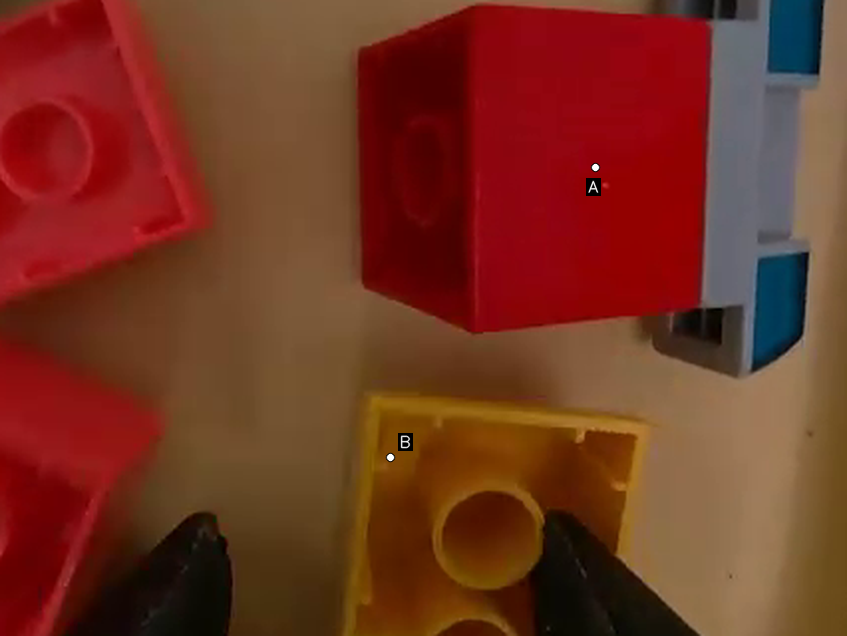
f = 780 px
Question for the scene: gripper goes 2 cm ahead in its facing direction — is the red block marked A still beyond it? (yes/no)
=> no
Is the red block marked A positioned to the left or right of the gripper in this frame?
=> right
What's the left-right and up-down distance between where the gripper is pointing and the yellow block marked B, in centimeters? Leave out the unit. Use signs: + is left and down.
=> -0.2, -0.7
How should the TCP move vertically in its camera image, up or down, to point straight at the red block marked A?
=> up
